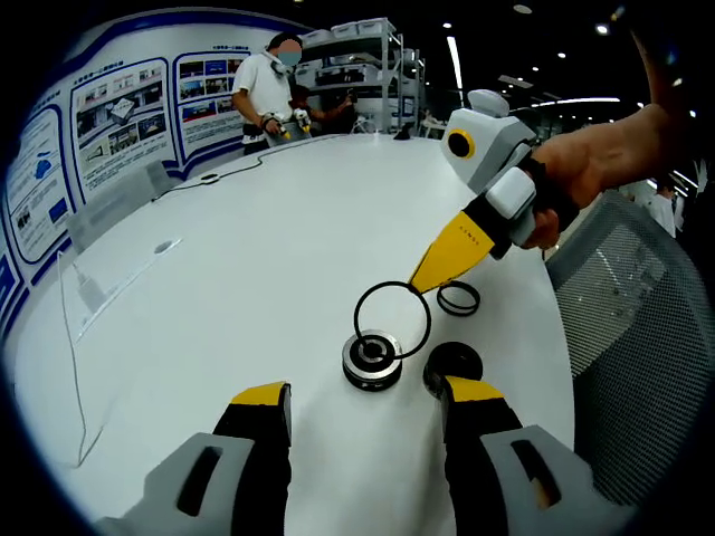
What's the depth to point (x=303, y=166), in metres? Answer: About 0.660 m
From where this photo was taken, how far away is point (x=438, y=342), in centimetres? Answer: About 18.4 cm
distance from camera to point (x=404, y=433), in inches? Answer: About 5.0 in
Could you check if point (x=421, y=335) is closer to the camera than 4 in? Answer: No
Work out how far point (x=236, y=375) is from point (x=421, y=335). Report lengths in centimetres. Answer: About 15.7 cm
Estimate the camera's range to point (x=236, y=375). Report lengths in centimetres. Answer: About 15.7 cm
